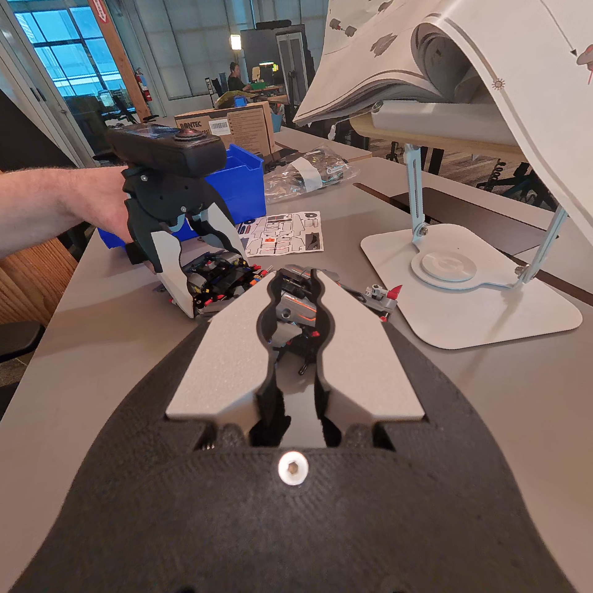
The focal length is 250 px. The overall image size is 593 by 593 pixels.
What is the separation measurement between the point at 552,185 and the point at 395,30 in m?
0.231

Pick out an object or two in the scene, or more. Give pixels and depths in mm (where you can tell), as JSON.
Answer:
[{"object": "blue bin", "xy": [240, 186], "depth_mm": 449}, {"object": "cardboard box", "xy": [237, 125], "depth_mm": 776}, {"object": "sticker sheet", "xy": [284, 232], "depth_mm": 452}, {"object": "model", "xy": [224, 279], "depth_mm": 299}, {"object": "open instruction booklet", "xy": [449, 48]}, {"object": "red spike", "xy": [396, 292], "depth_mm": 231}]

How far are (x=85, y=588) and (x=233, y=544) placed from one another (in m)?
0.021

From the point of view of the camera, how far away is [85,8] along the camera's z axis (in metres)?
4.147

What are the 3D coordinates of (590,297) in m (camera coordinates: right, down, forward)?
(0.316, 0.001, 0.268)

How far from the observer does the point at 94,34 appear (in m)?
4.300

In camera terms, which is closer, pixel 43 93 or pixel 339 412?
pixel 339 412

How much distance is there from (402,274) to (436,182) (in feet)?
1.171

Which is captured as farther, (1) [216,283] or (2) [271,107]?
(2) [271,107]

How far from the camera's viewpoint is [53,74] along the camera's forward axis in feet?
13.898

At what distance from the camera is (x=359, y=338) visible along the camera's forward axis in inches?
3.40

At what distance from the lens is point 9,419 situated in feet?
0.775

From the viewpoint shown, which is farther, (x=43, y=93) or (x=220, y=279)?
(x=43, y=93)

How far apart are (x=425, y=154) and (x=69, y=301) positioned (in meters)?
2.722

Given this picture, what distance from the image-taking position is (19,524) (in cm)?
17.5

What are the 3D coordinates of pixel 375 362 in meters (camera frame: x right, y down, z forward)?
(0.024, 0.021, 0.077)

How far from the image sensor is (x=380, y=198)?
0.519m

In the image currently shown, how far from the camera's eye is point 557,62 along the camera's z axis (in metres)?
0.129
